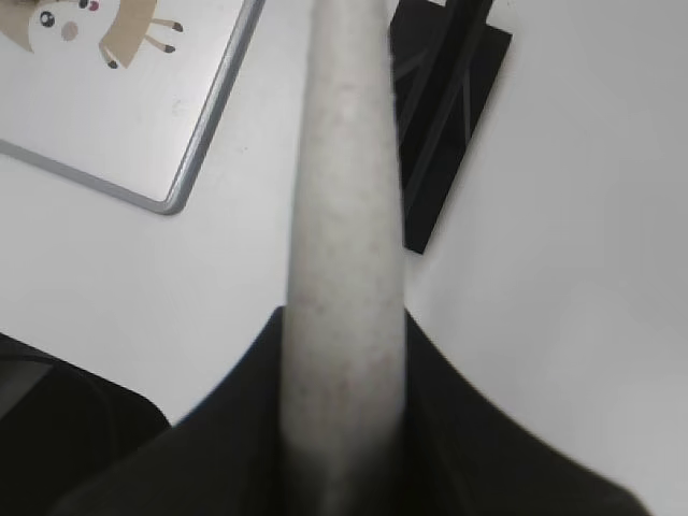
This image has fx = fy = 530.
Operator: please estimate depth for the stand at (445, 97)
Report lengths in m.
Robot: 0.235 m
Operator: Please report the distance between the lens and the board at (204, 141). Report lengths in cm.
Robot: 35.6 cm
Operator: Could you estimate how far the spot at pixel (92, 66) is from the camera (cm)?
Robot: 35.4 cm
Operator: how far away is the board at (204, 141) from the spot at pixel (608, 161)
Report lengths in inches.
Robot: 10.7 in
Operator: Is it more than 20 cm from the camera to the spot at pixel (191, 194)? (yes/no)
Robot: Yes
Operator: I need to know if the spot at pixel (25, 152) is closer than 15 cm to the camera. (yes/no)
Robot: No
